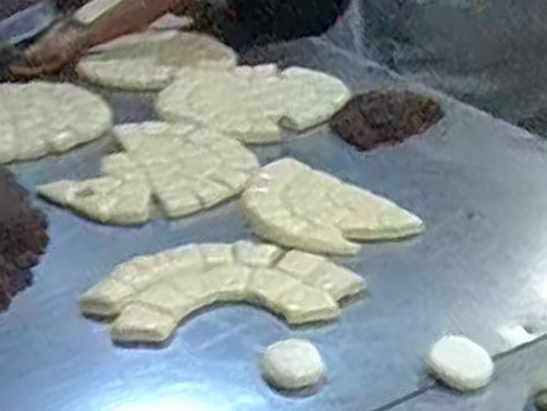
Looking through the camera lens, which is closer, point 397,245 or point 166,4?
point 397,245

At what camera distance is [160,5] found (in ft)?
6.597

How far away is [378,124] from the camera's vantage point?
148.7 centimetres

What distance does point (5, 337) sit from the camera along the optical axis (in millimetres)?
927

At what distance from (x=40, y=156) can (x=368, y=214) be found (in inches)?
23.23

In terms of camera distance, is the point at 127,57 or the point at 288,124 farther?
the point at 127,57

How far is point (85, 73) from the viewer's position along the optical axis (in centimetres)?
167.9

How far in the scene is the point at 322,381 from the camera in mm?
840

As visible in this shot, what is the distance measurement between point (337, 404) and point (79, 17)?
50.05 inches

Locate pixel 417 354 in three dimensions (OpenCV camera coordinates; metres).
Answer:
(0.147, 0.152, 0.876)

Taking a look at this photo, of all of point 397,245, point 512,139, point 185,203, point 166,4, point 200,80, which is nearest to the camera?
point 397,245

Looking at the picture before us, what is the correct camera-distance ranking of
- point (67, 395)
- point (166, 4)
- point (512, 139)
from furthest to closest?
point (166, 4) > point (512, 139) > point (67, 395)

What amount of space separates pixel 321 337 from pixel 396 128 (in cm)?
66.0

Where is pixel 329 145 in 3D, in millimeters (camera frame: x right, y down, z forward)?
(93, -100, 1438)

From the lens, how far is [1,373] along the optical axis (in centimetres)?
88.7

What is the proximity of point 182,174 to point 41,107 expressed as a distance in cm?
40.1

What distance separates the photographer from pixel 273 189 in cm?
120.3

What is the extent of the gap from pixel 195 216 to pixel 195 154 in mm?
138

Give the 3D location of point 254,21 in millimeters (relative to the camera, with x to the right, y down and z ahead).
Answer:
(-50, -499, 2333)

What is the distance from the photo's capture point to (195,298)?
3.159 ft

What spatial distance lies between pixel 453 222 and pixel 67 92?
2.623 feet

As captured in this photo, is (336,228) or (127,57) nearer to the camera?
(336,228)

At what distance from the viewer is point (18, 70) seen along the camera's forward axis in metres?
1.722
